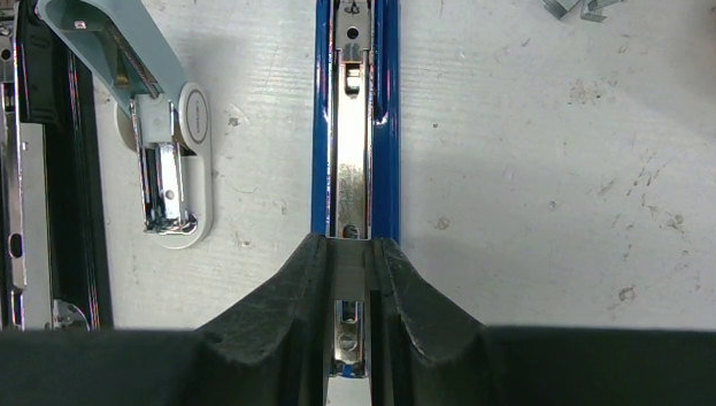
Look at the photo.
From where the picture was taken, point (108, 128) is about 208 millimeters away.
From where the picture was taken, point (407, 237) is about 203 millimeters away.
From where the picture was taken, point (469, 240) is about 201 millimeters away.
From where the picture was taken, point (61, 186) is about 199 millimeters away.
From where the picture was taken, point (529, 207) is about 198 millimeters away.
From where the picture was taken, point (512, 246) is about 200 millimeters away.
